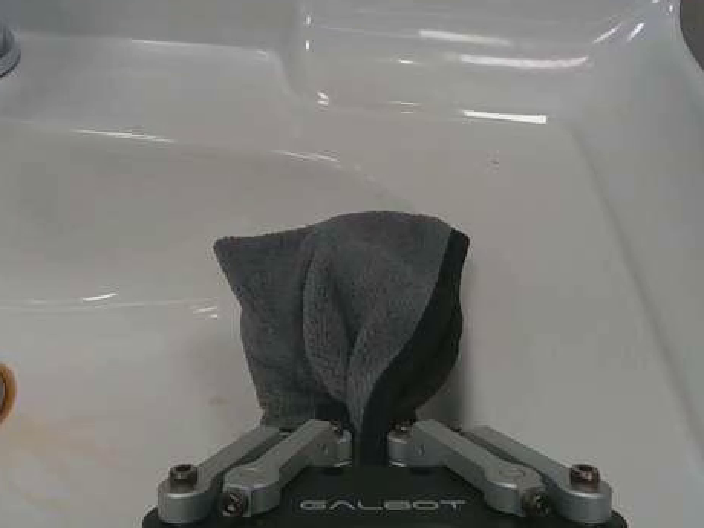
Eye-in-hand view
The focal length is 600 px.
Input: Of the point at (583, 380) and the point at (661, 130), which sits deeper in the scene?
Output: the point at (661, 130)
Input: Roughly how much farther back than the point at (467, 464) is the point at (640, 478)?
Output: 6.5 cm
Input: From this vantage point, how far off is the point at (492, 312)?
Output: 24.7 cm
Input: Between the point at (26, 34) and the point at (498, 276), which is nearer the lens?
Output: the point at (498, 276)
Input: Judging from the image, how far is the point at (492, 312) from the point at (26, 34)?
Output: 31.7 cm
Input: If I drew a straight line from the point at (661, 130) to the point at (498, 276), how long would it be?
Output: 11.7 cm
